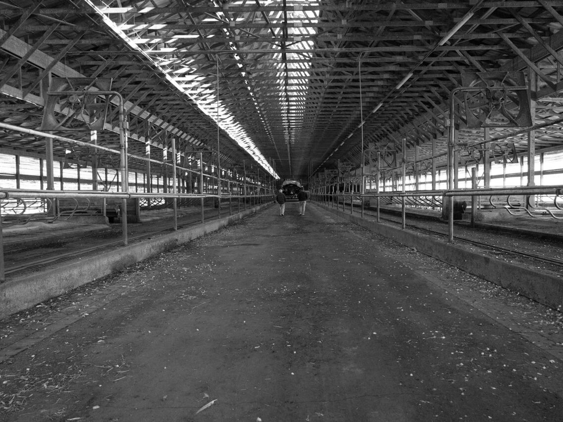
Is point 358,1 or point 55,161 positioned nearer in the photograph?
point 358,1

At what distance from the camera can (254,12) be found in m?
12.0

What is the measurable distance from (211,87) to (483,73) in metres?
15.8

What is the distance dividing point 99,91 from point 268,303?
15.3 ft

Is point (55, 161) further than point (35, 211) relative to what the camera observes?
Yes

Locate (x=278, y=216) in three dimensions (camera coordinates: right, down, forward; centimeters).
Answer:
(-17, 29, 1974)

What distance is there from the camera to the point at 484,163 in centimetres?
1351

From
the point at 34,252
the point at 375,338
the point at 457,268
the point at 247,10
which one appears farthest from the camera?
the point at 247,10

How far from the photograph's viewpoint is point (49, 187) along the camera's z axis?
11444mm

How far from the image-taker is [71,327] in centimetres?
305

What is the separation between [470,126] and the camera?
19.9ft

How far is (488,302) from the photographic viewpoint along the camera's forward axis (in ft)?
11.6

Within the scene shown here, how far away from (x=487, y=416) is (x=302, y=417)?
2.90 ft

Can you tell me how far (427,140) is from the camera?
2698 centimetres

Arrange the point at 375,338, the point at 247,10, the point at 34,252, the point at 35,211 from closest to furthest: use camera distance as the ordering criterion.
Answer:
the point at 375,338, the point at 34,252, the point at 247,10, the point at 35,211

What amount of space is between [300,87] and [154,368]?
20102 mm

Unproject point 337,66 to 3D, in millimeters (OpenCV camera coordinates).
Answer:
(2690, -6925, 17587)

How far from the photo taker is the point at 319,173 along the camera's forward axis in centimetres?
4703

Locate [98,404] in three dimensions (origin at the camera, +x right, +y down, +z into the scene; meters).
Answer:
(-0.93, 0.99, 1.90)

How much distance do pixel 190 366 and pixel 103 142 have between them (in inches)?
1296

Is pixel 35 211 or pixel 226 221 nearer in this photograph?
pixel 226 221

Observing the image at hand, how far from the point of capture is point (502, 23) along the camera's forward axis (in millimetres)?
11077

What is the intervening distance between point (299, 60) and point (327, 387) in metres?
14.5
